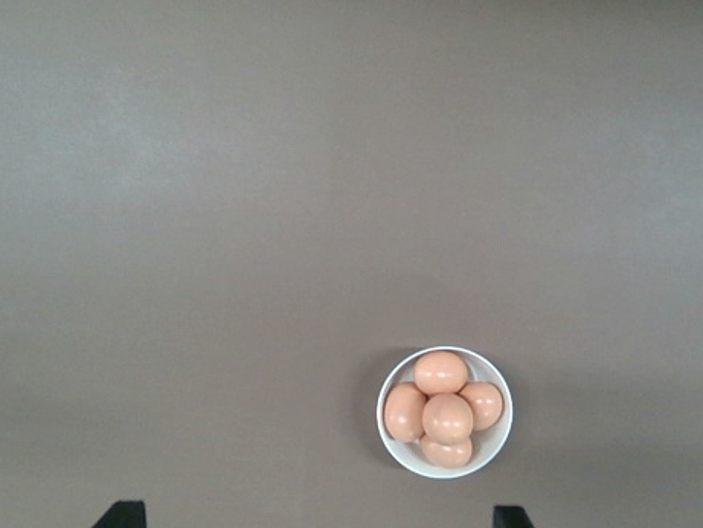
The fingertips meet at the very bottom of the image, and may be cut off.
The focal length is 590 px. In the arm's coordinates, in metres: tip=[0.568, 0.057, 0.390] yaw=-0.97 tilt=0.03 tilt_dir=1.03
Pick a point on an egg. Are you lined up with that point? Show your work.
Egg: pixel (484, 399)
Where the gripper would land: (353, 330)
Error right in the picture ≈ 0.113 m
Error up in the picture ≈ -0.056 m
Picture right, in the arm's axes = (cos(yaw), sin(yaw)) = (cos(-0.97), sin(-0.97)) = (0.565, -0.825)
Picture up, in the arm's axes = (-sin(yaw), cos(yaw)) = (0.825, 0.565)
Move = error right · picture right + error up · picture up = 0.113 · (0.565, -0.825) + (-0.056) · (0.825, 0.565) = (0.018, -0.125) m
Target = tip + move = (0.568, 0.057) + (0.018, -0.125) = (0.586, -0.068) m
Length of the move = √(0.018² + (-0.125)²) = 0.126 m
Lined up (within 0.02 m)? 0.126 ≥ 0.02, so no
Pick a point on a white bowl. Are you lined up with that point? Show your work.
White bowl: pixel (487, 441)
Where the gripper would land: (353, 330)
Error right in the picture ≈ 0.118 m
Error up in the picture ≈ -0.098 m
Picture right, in the arm's axes = (cos(yaw), sin(yaw)) = (cos(-0.97), sin(-0.97)) = (0.565, -0.825)
Picture up, in the arm's axes = (-sin(yaw), cos(yaw)) = (0.825, 0.565)
Move = error right · picture right + error up · picture up = 0.118 · (0.565, -0.825) + (-0.098) · (0.825, 0.565) = (-0.014, -0.153) m
Target = tip + move = (0.568, 0.057) + (-0.014, -0.153) = (0.554, -0.096) m
Length of the move = √((-0.014)² + (-0.153)²) = 0.154 m
Lined up (within 0.02 m)? 0.154 ≥ 0.02, so no
